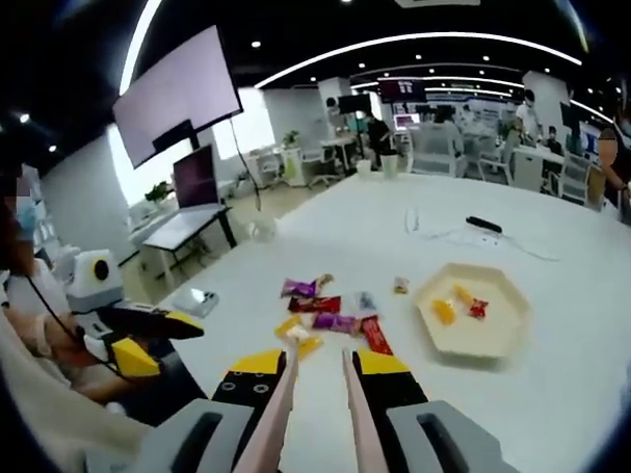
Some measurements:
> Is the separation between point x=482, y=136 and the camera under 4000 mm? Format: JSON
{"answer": true}
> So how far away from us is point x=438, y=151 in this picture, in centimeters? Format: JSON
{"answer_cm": 167.0}
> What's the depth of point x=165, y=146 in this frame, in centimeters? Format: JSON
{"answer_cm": 63.3}
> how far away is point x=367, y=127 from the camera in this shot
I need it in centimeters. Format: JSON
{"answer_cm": 358.6}
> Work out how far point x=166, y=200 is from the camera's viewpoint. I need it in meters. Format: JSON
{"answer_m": 1.952}
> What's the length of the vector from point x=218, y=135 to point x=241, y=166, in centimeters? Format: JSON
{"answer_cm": 94.1}
